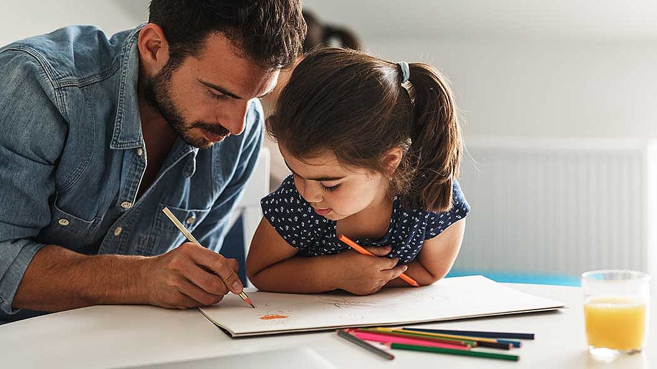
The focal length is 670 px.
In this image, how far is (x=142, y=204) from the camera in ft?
4.35

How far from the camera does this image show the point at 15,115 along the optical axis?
112 centimetres

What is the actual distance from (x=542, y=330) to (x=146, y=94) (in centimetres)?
87

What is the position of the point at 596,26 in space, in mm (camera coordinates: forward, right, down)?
(3252, 1293, -762)

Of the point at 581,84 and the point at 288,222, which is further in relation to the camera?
the point at 581,84

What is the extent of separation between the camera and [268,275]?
3.57ft

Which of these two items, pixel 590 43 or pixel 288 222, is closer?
pixel 288 222

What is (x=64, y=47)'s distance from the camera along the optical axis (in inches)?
48.2

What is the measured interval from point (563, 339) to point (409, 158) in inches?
15.0

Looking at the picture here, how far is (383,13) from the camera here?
343cm

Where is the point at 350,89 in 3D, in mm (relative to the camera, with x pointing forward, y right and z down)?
(994, 33, -140)

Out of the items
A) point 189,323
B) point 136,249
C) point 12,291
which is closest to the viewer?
point 189,323

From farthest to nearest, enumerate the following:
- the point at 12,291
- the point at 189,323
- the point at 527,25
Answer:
1. the point at 527,25
2. the point at 12,291
3. the point at 189,323

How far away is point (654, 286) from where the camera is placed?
3330mm

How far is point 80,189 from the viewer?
1220mm

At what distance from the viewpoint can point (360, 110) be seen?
99 centimetres

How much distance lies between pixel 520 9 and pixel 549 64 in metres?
0.40

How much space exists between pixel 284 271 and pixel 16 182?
0.47 meters

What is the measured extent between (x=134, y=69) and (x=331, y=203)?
0.49 meters

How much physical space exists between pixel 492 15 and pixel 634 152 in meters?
0.96

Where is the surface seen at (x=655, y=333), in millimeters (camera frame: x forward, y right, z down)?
(801, 389, 177)

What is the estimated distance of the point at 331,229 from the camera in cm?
113

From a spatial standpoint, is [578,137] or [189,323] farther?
[578,137]
